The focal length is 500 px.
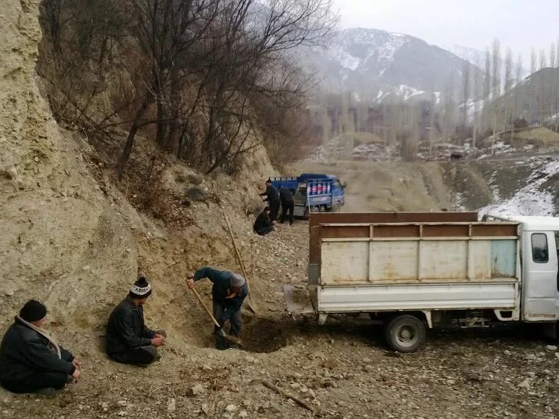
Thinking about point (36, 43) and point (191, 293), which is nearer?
point (36, 43)

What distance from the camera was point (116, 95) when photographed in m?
13.0

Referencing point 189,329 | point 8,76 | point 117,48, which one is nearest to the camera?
point 8,76

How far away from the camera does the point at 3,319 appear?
5.77m

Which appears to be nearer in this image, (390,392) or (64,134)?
(390,392)

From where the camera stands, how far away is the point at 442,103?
231 ft

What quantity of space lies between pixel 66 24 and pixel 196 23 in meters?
3.18

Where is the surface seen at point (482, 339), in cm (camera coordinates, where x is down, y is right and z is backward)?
(222, 346, -845)

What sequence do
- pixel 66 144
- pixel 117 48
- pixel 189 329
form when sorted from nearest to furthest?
pixel 66 144 → pixel 189 329 → pixel 117 48

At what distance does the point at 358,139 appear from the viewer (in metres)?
64.9

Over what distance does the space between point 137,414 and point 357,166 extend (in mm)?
48952

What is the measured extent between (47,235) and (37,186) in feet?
2.11

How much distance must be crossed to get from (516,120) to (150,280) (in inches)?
2480

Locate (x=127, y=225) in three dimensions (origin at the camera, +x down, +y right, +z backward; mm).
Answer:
(266, -2447, -8199)

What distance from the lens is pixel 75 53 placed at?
12.2m

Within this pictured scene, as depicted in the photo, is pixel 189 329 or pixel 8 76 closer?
pixel 8 76

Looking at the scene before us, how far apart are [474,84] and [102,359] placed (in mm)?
66691

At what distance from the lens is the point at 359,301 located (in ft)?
25.1

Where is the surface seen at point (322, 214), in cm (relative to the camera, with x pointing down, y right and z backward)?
(10, 80, -914)

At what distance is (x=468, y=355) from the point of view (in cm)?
771

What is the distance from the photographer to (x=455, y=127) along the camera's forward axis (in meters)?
66.9

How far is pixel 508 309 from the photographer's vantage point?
7762 millimetres

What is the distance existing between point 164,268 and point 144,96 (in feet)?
14.3
